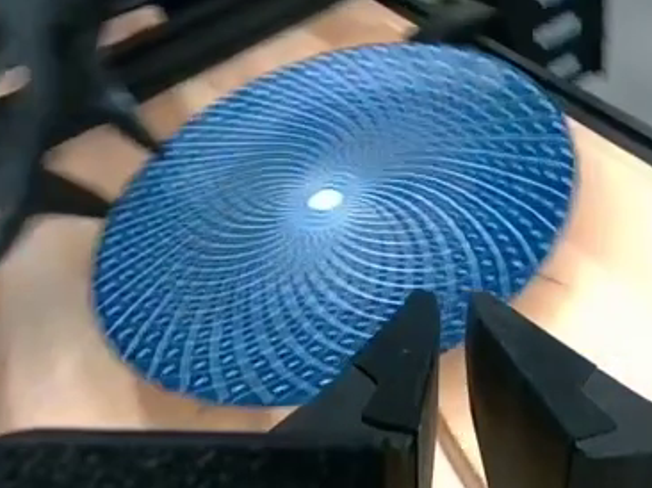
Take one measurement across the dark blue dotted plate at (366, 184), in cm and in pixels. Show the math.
Physical size ≈ 21.1 cm
Edges: (97, 308), (566, 133)
Apparent size = √((566 - 97)² + (308 - 133)²) = 501 px
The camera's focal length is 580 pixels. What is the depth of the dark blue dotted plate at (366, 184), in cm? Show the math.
Distance from the camera = focal length · physical size / apparent size = 580 · 21.1 / 501 = 24.4 cm
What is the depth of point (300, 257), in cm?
24.8
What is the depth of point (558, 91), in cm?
28.9
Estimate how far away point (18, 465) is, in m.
0.04
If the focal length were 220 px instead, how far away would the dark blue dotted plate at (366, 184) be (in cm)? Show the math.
Distance from the camera = focal length · physical size / apparent size = 220 · 21.1 / 501 = 9.3 cm
